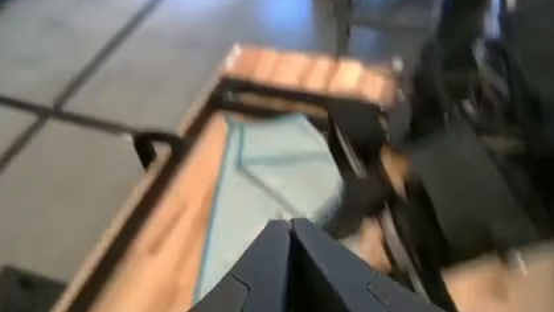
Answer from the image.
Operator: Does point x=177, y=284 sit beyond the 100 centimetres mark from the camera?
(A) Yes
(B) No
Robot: B
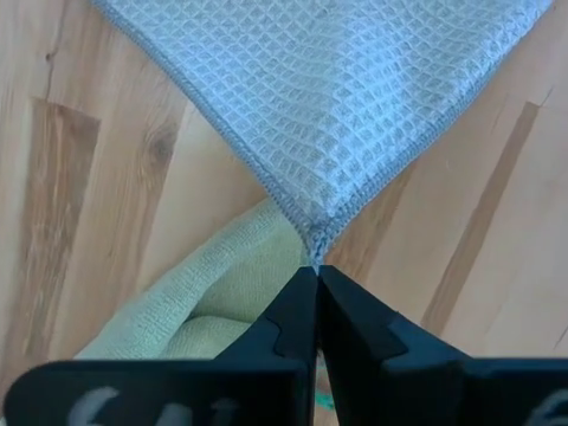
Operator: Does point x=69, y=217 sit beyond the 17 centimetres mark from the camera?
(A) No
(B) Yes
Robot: B
